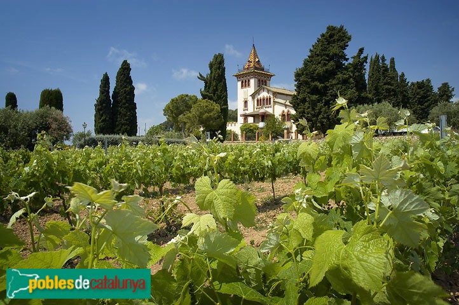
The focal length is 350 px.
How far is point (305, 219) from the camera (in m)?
0.727
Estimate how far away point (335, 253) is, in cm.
69.4
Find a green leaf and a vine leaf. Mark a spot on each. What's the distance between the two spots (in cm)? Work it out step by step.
Green leaf: at (367, 257), depth ~ 68.5 cm
Vine leaf: at (403, 215), depth ~ 69.8 cm
Difference across the image ~ 11.0 cm
Depth difference = 69.8 - 68.5 = 1.3 cm
Straight-line distance = sqrt(difference across the image**2 + depth difference**2) = sqrt(11.0**2 + 1.3**2) = 11.1 cm
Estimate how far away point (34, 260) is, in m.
0.672
